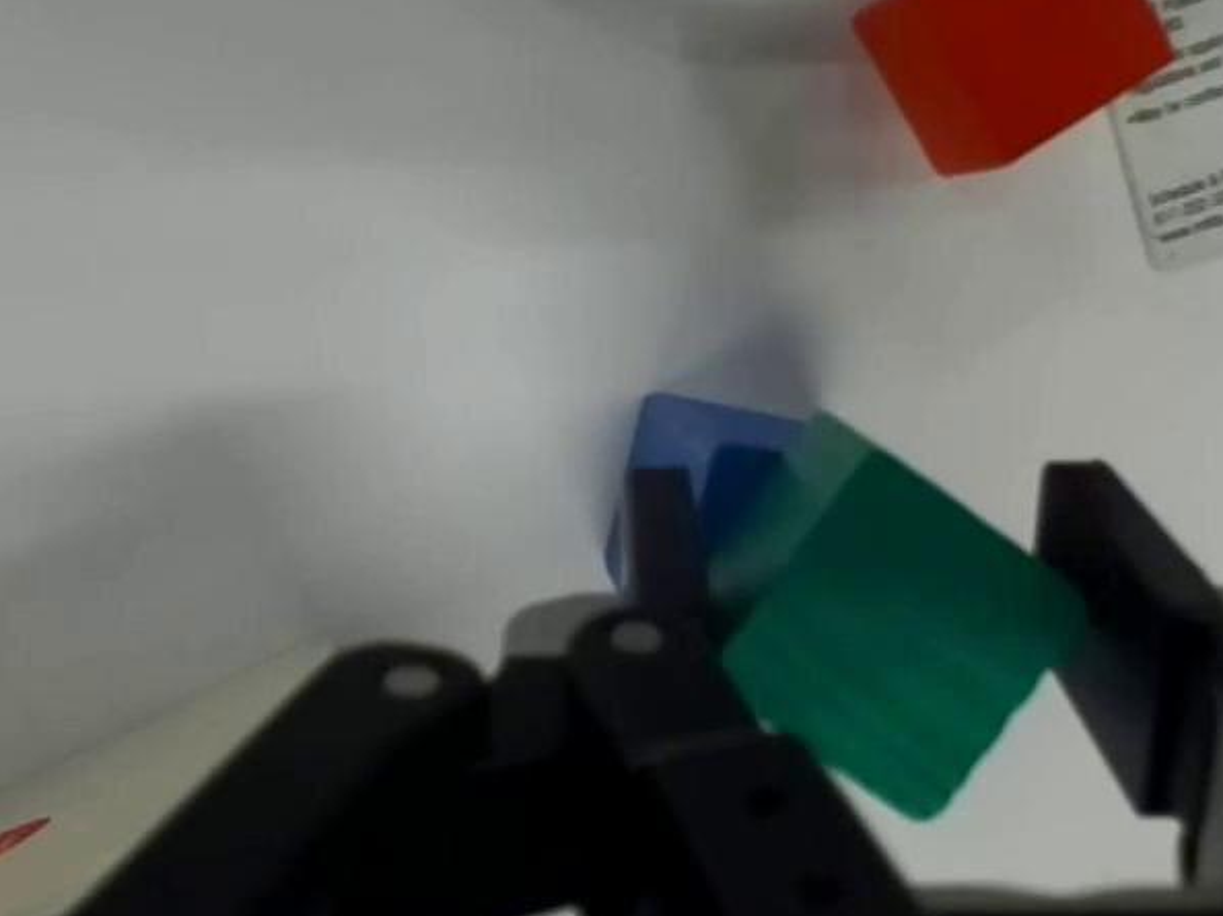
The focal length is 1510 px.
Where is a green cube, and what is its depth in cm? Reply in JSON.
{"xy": [900, 653], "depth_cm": 15.0}
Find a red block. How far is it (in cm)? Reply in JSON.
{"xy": [1014, 31], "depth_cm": 20.8}
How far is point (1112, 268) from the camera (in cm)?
24.3
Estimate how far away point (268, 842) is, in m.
0.10
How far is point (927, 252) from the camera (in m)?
0.24
